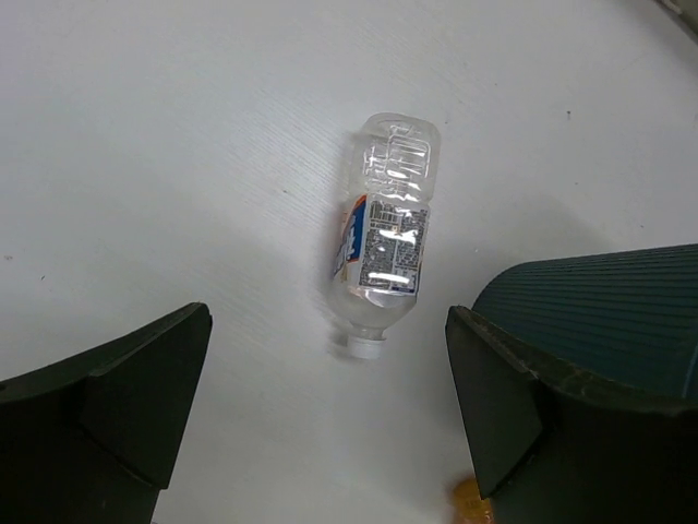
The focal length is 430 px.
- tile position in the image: No tile in view.
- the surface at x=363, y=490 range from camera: 0.393 m.
